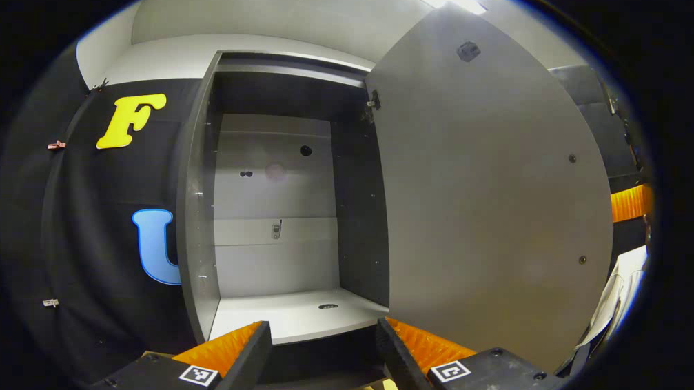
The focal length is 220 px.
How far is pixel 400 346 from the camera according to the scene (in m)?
0.092

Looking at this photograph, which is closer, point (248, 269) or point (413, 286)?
point (413, 286)

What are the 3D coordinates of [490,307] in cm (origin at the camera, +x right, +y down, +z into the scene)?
(18.9, 15.0, 20.0)

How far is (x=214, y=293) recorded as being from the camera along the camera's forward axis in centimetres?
38.4

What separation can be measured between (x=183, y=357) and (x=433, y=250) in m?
0.325

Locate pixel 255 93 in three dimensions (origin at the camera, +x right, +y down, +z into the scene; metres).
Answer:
(-0.215, -0.296, 0.463)

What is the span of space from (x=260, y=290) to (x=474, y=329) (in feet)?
1.723

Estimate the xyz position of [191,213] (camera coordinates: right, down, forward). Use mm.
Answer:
(-235, 27, 273)

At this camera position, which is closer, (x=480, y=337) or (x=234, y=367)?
(x=234, y=367)

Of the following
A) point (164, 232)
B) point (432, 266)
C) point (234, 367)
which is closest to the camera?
point (234, 367)

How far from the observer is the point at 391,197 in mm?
404

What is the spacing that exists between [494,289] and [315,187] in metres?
0.525

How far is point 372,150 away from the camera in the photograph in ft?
1.546

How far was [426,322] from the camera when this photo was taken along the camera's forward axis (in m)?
0.281

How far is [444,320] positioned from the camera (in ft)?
0.836

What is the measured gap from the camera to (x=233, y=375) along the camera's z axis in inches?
2.20

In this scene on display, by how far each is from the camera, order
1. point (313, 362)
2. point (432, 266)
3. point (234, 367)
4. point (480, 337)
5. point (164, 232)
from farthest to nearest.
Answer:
point (164, 232)
point (313, 362)
point (432, 266)
point (480, 337)
point (234, 367)

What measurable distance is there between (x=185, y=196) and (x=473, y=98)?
1.389 ft

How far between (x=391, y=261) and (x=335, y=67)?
512 millimetres

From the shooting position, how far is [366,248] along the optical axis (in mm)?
486

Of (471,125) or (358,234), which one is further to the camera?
(358,234)

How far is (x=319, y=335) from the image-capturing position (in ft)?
0.981

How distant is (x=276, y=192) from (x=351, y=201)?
0.201m
